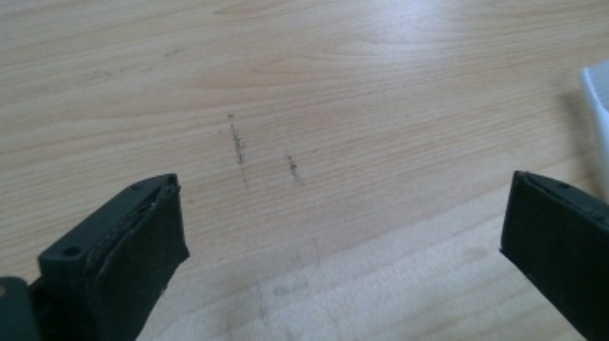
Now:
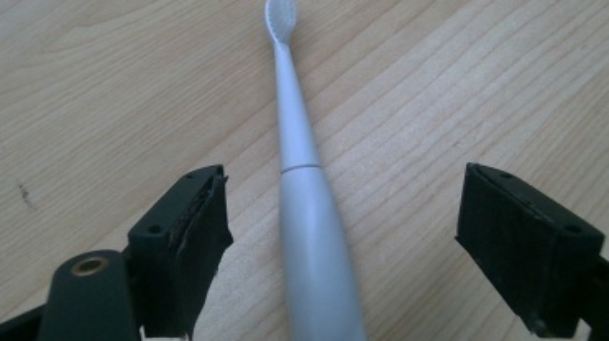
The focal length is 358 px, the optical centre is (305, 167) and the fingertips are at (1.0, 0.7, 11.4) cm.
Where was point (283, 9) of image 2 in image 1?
out of view
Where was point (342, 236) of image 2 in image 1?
out of view
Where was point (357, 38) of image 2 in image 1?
out of view
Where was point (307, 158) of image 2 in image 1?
out of view
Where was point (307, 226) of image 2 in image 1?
out of view
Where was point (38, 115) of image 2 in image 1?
[315, 100]
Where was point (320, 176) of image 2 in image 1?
out of view
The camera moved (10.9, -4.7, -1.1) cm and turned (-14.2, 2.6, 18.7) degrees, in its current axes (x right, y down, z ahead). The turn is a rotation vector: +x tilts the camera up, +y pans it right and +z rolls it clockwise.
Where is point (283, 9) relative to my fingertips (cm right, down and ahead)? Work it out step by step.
Match in image 1: out of view, so can't triangulate
Depth by eye ≈ 14.6 cm
Right of the camera = (x - centre x) * depth / focal length = (283 - 305) * 14.6 / 358 = -0.9 cm
Down from the camera = (y - centre y) * depth / focal length = (9 - 167) * 14.6 / 358 = -6.4 cm
From the fingertips = (right, down, depth) - fingertips = (-0.9, -6.4, 14.6) - (1.0, 0.7, 11.4) = (-1.9, -7.1, 3.2) cm
Is that point where the fingertips would close? no
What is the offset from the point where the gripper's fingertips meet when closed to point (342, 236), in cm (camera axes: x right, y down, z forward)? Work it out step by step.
Match in image 1: out of view, so can't triangulate
Depth by eye ≈ 12.4 cm
Right of the camera = (x - centre x) * depth / focal length = (342 - 305) * 12.4 / 358 = 1.3 cm
Down from the camera = (y - centre y) * depth / focal length = (236 - 167) * 12.4 / 358 = 2.4 cm
From the fingertips = (right, down, depth) - fingertips = (1.3, 2.4, 12.4) - (1.0, 0.7, 11.4) = (0.3, 1.7, 1.0) cm
Is that point where the fingertips would close? no
